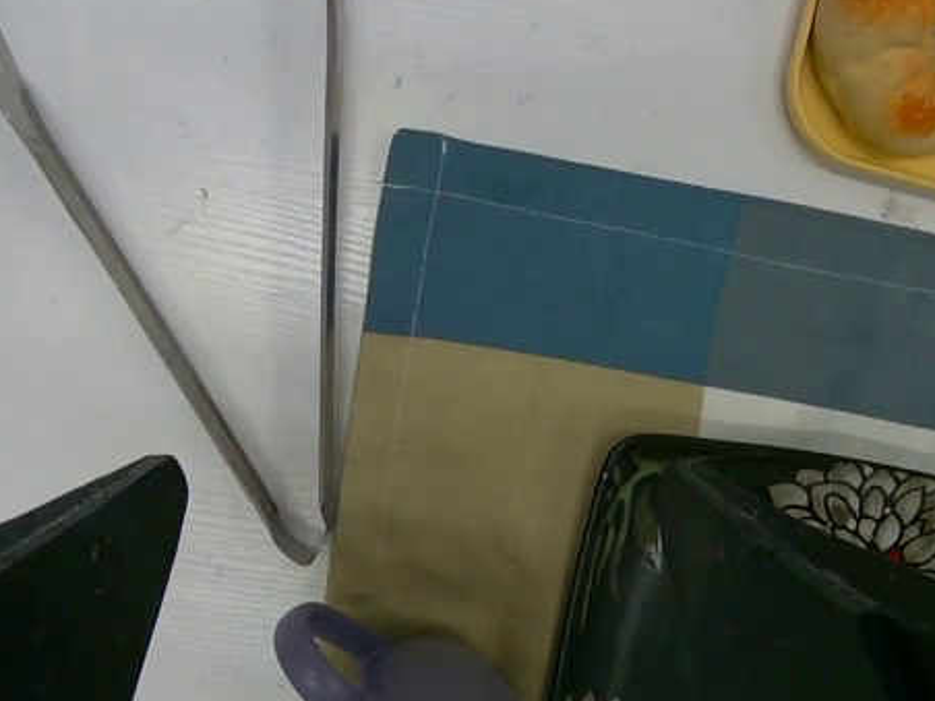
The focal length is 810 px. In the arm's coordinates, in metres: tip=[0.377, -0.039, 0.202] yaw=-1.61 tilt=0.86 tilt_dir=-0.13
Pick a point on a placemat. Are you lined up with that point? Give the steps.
Placemat: pixel (625, 267)
Going straight down, the gripper lands at: (392, 410)
Gap right in the picture: about 0.095 m
Gap up in the picture: about 0.059 m
Picture right, in the arm's axes = (cos(yaw), sin(yaw)) = (cos(-1.61), sin(-1.61)) = (-0.039, -0.999)
Picture up, in the arm's axes = (-sin(yaw), cos(yaw)) = (0.999, -0.039)
Move = gap right * picture right + gap up * picture up = 0.095 * (-0.039, -0.999) + 0.059 * (0.999, -0.039) = (0.055, -0.097) m
Goal = tip + move = (0.377, -0.039) + (0.055, -0.097) = (0.432, -0.136) m
Length of the move = sqrt(0.055^2 + (-0.097)^2) = 0.112 m
Lined up (within 0.02 m)? 0.112 >= 0.02, so no
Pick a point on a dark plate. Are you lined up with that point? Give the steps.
Dark plate: pixel (873, 495)
Going straight down, the gripper lands at: (392, 410)
Gap right in the picture: about 0.195 m
Gap up in the picture: about -0.033 m
Picture right, in the arm's axes = (cos(yaw), sin(yaw)) = (cos(-1.61), sin(-1.61)) = (-0.039, -0.999)
Picture up, in the arm's axes = (-sin(yaw), cos(yaw)) = (0.999, -0.039)
Move = gap right * picture right + gap up * picture up = 0.195 * (-0.039, -0.999) + (-0.033) * (0.999, -0.039) = (-0.041, -0.194) m
Goal = tip + move = (0.377, -0.039) + (-0.041, -0.194) = (0.336, -0.233) m
Length of the move = sqrt((-0.041)^2 + (-0.194)^2) = 0.198 m
Lined up (within 0.02 m)? 0.198 >= 0.02, so no
